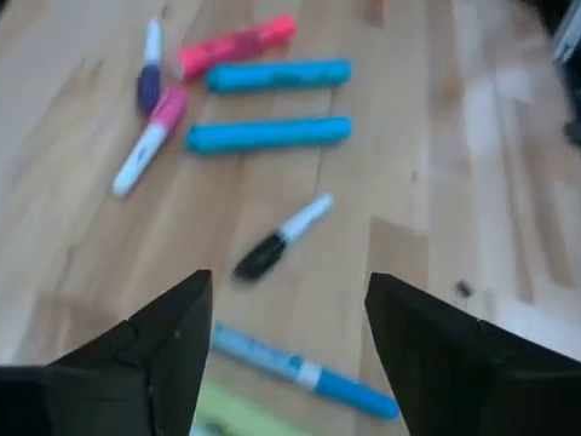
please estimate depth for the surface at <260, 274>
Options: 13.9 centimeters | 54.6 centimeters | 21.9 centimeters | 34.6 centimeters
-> 21.9 centimeters
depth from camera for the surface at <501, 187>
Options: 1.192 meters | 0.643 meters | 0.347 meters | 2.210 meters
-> 0.347 meters
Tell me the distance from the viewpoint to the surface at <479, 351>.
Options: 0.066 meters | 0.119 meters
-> 0.066 meters
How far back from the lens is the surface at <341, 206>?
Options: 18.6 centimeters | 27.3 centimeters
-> 27.3 centimeters
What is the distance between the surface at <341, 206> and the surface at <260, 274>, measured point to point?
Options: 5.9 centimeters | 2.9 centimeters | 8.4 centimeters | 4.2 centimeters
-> 8.4 centimeters
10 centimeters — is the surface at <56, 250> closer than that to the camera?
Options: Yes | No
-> No
